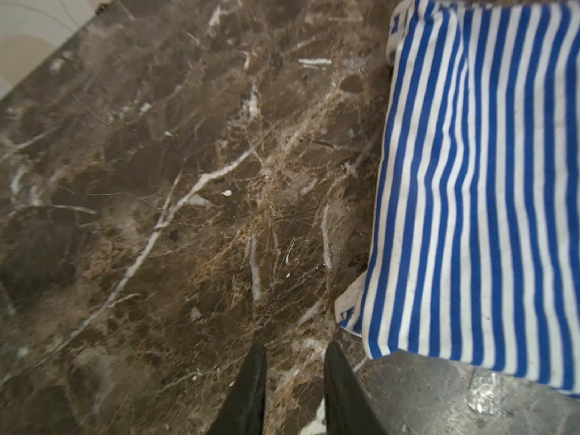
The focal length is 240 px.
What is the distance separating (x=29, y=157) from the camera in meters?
0.218

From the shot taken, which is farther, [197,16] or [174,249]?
[197,16]

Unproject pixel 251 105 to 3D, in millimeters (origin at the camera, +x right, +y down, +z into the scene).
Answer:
(-30, -83, 194)

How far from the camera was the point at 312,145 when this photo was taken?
0.180 meters

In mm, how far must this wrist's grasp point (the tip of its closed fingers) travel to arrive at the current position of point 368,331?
50

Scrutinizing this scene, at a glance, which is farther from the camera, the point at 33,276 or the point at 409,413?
the point at 33,276

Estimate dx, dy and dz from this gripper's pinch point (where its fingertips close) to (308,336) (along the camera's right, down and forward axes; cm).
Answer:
(1.0, 2.2, 6.2)

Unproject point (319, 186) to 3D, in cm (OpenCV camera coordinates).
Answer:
(2.2, -2.0, 17.4)

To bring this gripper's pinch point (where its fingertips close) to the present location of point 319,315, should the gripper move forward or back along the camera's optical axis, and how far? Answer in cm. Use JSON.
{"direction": "forward", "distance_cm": 6.4}

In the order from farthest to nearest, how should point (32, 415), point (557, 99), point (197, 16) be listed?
point (197, 16)
point (32, 415)
point (557, 99)

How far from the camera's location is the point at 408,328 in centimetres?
12.3

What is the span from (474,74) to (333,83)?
0.091m

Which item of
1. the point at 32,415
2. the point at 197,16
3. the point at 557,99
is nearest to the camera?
the point at 557,99

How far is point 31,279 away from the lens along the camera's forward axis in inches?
7.72

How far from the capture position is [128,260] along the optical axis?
187 millimetres

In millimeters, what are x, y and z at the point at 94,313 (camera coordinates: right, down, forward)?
(-145, 67, 183)

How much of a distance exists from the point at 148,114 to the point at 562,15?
0.940 ft

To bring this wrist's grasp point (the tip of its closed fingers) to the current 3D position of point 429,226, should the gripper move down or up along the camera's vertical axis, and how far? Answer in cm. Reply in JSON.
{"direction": "up", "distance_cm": 4.5}

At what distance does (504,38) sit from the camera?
0.146 metres

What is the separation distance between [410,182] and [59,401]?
27.3 cm

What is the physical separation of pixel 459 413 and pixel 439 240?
9.5 cm

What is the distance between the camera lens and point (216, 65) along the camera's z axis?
0.674 ft

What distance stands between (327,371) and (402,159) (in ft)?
0.366

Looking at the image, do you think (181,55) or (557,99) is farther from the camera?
(181,55)

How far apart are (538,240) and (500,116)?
0.072m

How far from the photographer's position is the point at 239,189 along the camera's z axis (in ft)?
0.600

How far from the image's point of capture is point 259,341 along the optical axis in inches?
6.37
